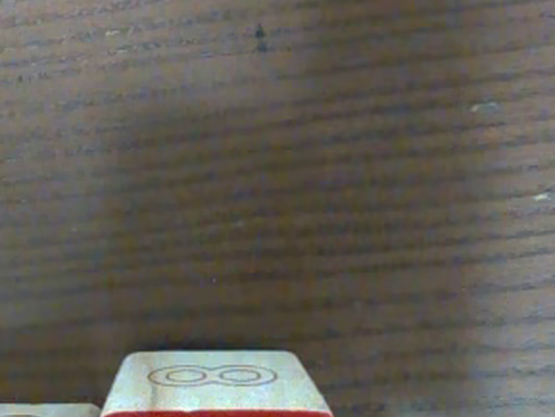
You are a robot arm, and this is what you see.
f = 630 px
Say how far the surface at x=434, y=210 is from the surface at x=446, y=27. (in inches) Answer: Approx. 1.2 inches
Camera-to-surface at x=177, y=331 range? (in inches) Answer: Approx. 4.3 inches
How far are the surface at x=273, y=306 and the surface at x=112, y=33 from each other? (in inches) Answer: Approx. 2.2 inches
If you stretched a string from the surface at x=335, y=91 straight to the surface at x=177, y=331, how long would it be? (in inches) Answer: Approx. 1.9 inches
